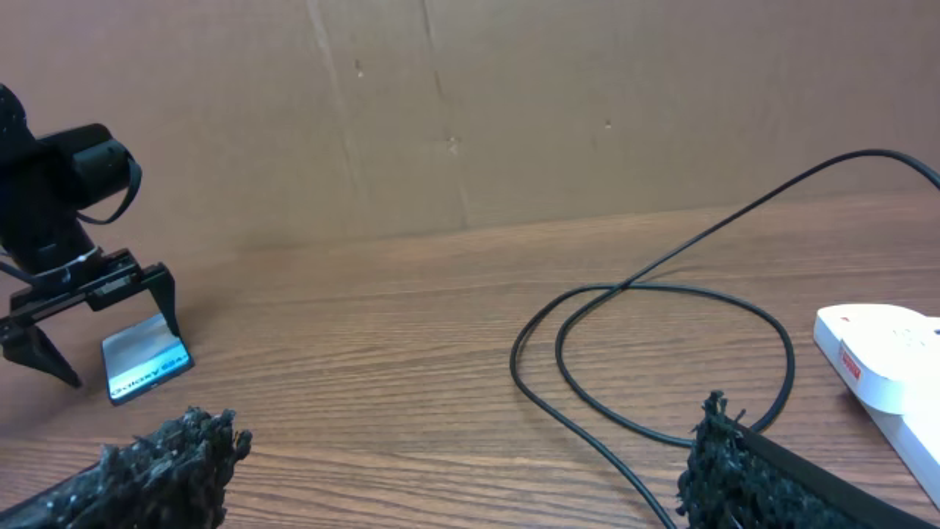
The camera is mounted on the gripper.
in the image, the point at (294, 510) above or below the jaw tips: below
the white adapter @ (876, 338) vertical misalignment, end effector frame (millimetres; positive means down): 80
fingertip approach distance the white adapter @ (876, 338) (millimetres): 157
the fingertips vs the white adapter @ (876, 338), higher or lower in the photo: lower
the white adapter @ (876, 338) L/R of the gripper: right
